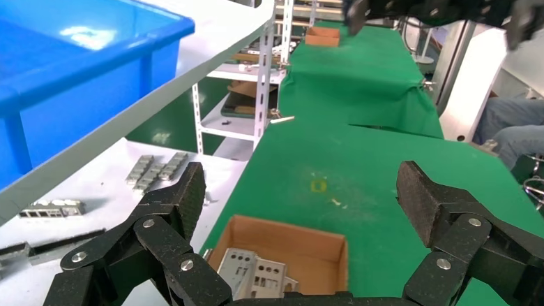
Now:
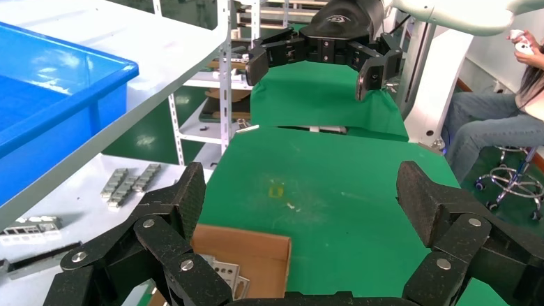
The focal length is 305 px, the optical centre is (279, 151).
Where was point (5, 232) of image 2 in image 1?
[27, 214]
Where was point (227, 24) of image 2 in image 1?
[272, 1]
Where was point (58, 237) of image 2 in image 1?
[81, 223]
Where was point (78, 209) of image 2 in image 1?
[102, 194]
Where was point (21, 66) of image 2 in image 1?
[59, 21]
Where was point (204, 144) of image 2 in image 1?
[223, 140]
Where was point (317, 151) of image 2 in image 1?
[359, 145]
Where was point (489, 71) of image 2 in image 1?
[522, 78]
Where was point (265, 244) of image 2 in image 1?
[316, 242]
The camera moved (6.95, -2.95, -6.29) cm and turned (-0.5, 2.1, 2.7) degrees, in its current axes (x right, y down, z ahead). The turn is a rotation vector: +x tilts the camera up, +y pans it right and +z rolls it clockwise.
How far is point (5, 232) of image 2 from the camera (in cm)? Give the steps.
In image 1: (27, 214)
Lens distortion: small
Corrected for the turn = (27, 214) rotated by (0.5, -2.1, -2.7) degrees = (11, 226)
Disparity in x = 11 − 5 = 6 px, too small to triangulate
Estimated depth ≈ 66.0 cm
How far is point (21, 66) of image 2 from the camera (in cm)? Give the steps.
In image 1: (59, 21)
Lens distortion: small
Corrected for the turn = (59, 21) rotated by (0.5, -2.1, -2.7) degrees = (34, 25)
Disparity in y = 25 − 66 = -41 px
Pixels from centre = 25 − 151 = -126 px
Depth = (focal length × move down − pixels from centre × move ahead) / disparity = (305 × (-2.95) − (-126) × (-6.29)) / (-41) = (-899.75 − 792.54) / (-41) = -1692.29 / (-41) = 41.3 cm
